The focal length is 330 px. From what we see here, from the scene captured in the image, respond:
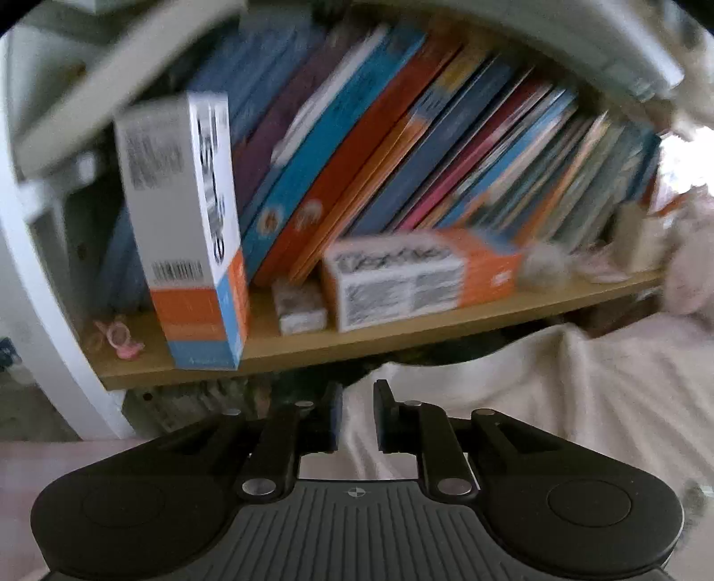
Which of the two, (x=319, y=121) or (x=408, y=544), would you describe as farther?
(x=319, y=121)

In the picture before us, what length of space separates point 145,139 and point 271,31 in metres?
0.123

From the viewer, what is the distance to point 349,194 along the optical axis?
0.221 metres

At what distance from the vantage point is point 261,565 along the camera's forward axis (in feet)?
0.127

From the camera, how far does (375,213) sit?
242mm

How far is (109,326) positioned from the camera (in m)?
0.189

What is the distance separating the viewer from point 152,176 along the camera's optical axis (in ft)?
0.394

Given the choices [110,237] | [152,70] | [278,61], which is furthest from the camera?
[110,237]

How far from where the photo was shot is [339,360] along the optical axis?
216 millimetres

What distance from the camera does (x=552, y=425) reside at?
18.1 cm

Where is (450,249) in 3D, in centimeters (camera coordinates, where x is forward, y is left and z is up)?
(23.2, -6.6, 4.1)

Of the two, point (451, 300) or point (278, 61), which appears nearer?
point (278, 61)

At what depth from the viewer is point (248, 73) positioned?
167mm

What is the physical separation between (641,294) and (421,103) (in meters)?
0.369

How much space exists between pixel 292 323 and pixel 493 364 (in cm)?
14.1

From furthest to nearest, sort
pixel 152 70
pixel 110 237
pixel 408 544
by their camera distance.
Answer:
1. pixel 110 237
2. pixel 152 70
3. pixel 408 544

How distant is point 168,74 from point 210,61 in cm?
3.1

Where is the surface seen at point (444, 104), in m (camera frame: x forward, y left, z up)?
(0.211, -0.065, 0.151)

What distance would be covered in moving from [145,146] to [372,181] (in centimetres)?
15.0

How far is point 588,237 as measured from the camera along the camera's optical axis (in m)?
0.322

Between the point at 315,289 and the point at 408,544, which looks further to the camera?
the point at 315,289

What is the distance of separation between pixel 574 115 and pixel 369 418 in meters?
0.339

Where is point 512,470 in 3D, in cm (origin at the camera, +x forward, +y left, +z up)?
(6.1, -3.4, -3.6)
